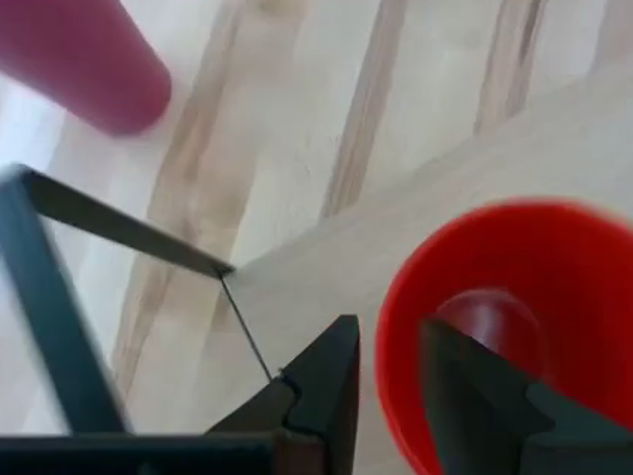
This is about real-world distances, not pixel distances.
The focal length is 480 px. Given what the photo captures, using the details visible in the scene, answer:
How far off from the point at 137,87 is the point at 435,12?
0.192 metres

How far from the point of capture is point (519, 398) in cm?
6.5

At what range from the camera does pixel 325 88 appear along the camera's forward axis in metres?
0.310

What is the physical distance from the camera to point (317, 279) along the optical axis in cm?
26.1

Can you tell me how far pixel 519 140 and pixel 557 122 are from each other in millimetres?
22

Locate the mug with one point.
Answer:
(595,322)

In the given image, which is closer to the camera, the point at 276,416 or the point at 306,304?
the point at 276,416

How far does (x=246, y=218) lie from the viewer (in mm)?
311

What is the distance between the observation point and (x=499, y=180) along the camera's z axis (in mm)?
255

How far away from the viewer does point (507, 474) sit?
0.058 metres

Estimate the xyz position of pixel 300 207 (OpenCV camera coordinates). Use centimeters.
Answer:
(-1.0, -1.9, 30.6)

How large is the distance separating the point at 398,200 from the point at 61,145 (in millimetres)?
235

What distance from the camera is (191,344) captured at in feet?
0.979

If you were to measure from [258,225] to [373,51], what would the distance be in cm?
13.4

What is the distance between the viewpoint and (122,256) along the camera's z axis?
0.317 metres

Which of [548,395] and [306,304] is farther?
[306,304]

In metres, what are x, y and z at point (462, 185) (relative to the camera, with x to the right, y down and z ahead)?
(0.080, -0.029, 0.261)
